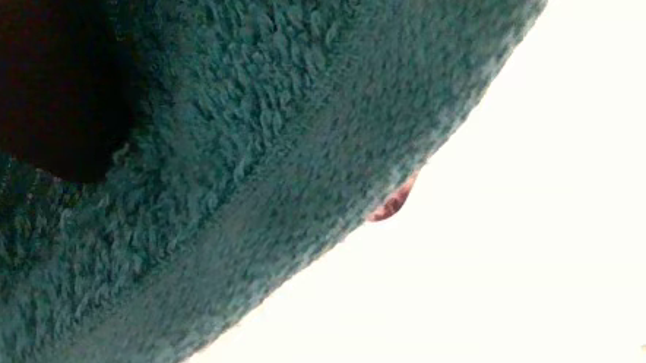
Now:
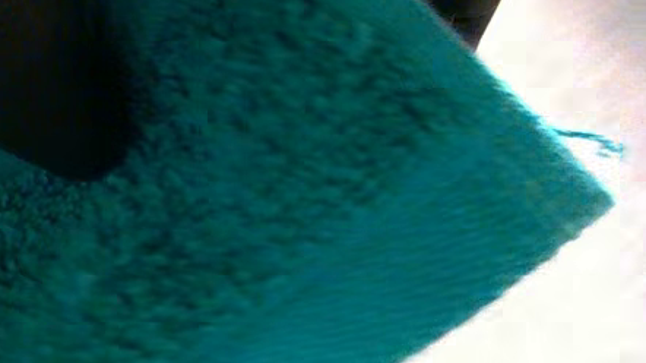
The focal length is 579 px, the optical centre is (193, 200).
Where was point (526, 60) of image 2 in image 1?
out of view
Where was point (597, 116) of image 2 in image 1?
out of view
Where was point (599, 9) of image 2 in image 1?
out of view
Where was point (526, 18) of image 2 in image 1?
out of view
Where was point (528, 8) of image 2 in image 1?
out of view
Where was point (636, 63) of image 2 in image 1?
out of view
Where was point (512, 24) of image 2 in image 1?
out of view
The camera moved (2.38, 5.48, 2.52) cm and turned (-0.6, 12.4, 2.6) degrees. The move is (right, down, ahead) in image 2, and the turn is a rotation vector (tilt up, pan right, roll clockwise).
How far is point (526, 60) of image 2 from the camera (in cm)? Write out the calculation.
Same point in image 1: out of view, so can't triangulate
Depth: about 78.8 cm
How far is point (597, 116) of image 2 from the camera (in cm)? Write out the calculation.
Same point in image 1: out of view, so can't triangulate
Depth: about 76.2 cm
